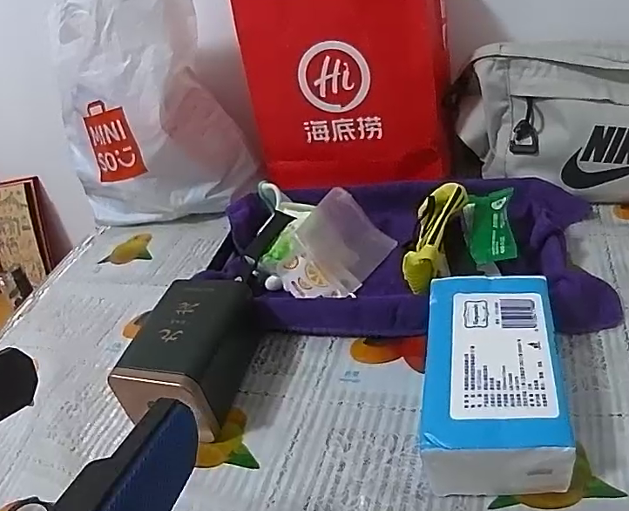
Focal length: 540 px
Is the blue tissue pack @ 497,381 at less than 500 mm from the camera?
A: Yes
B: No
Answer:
A
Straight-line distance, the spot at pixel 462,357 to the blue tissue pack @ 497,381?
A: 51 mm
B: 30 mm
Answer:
B
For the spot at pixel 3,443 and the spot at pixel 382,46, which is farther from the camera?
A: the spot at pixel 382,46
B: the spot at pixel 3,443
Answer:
A
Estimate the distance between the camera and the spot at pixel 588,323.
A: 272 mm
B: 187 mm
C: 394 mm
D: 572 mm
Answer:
C
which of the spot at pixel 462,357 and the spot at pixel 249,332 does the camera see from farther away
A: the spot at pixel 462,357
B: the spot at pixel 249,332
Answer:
B
